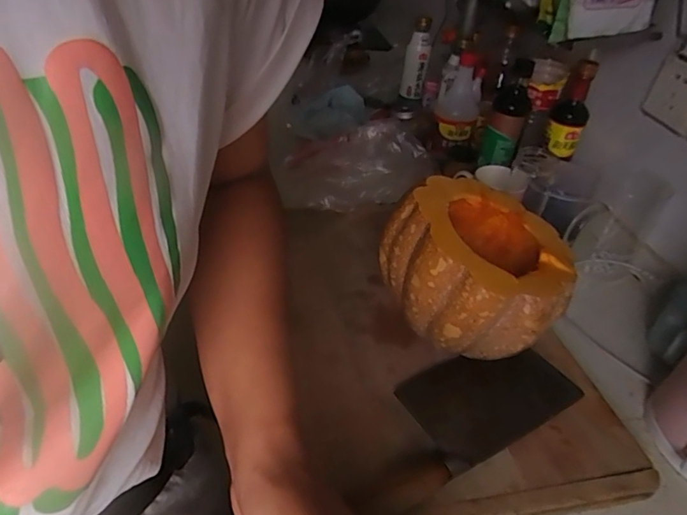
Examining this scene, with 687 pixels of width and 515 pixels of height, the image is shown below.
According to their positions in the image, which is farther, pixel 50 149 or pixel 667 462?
pixel 667 462

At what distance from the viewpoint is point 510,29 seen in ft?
2.967

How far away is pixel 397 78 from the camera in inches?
45.39

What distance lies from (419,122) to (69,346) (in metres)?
0.932

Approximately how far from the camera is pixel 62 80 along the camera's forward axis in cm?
14.6

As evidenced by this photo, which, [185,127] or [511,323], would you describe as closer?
[185,127]

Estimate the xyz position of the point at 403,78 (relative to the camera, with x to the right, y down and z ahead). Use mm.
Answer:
(141, -423, 1134)

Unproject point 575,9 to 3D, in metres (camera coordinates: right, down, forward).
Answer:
(0.311, -0.332, 0.643)

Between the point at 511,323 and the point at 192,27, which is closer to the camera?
the point at 192,27

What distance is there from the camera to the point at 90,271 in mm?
167

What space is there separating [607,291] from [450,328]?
38.9 centimetres

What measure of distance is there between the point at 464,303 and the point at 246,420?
0.238 meters

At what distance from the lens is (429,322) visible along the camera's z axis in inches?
18.80

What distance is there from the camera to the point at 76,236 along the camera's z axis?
16.0 cm

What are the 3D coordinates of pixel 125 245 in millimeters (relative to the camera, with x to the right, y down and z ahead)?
(-80, -4, 175)

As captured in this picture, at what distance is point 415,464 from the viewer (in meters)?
0.423

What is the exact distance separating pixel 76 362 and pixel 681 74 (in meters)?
0.770

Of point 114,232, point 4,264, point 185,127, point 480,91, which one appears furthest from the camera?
point 480,91

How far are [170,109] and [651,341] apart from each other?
2.201ft

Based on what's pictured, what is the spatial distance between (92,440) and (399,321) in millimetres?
431

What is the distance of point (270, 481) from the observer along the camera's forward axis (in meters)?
0.257

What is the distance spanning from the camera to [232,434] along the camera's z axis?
288 millimetres

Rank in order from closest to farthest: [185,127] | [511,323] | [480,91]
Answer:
[185,127] < [511,323] < [480,91]
